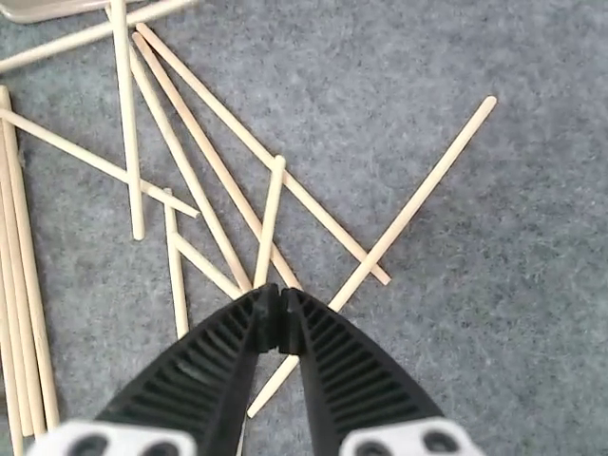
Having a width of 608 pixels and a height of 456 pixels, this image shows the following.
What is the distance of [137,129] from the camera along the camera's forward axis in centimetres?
23.2

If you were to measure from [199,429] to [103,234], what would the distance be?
0.578 feet

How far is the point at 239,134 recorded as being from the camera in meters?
0.223

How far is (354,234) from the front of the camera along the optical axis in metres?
0.214

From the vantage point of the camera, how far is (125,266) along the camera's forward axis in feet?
0.732

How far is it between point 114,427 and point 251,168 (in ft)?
0.536

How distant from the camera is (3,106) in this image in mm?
236

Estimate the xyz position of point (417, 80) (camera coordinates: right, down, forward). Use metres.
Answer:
(0.054, -0.076, 0.221)

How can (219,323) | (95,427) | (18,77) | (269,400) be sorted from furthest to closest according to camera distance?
(18,77), (269,400), (219,323), (95,427)

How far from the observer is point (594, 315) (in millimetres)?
199

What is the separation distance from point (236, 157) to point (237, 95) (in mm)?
34

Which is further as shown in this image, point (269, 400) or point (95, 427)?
point (269, 400)

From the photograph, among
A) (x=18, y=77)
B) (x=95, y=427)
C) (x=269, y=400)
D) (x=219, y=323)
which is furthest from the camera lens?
(x=18, y=77)

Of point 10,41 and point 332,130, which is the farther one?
point 10,41

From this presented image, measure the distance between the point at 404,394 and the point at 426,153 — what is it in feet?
0.497

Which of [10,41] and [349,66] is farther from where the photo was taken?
[10,41]

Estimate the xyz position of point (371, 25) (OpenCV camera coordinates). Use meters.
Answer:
(0.031, -0.108, 0.228)

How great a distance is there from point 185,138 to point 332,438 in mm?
187

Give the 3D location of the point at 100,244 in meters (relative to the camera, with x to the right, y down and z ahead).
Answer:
(-0.112, 0.008, 0.226)

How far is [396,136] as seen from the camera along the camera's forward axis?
0.218 meters

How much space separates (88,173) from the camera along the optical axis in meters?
0.232

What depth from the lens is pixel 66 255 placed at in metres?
0.227

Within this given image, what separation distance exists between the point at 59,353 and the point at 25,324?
0.91 inches
